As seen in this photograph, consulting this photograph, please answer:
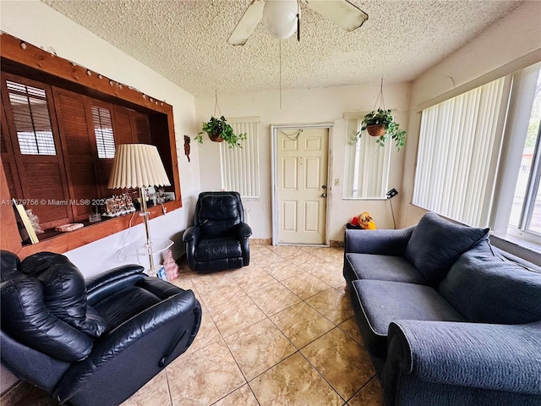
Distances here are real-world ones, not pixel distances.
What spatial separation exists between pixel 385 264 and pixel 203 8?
2.46 metres

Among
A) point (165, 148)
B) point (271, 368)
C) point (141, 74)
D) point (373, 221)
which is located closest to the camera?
point (271, 368)

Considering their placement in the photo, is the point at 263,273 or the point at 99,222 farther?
the point at 263,273

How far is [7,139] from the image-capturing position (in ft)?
4.33

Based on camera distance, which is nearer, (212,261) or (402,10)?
(402,10)

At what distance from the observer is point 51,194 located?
62.4 inches

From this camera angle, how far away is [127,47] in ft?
6.34

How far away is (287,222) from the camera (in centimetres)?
349

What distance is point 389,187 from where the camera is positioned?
3.11 meters

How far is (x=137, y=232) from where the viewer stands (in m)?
2.20

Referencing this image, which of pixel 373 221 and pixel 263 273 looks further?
pixel 373 221

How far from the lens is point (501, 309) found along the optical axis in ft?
3.45

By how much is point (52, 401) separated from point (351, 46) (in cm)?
342

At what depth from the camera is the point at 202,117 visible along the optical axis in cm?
332

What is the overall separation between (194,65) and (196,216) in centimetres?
186

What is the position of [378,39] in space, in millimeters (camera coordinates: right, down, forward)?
(960, -1457, 1850)

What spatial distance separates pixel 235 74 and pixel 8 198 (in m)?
2.33

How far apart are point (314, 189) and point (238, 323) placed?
2.22 meters

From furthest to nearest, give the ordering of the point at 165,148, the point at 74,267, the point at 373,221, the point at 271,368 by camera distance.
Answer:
the point at 373,221 > the point at 165,148 > the point at 271,368 > the point at 74,267

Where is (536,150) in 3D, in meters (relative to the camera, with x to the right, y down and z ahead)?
(1.84, -0.36, 1.43)

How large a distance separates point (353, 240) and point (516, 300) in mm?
1168

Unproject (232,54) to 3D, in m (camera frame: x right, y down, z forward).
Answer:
(-0.38, -1.49, 2.09)

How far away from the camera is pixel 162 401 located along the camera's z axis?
47.5 inches
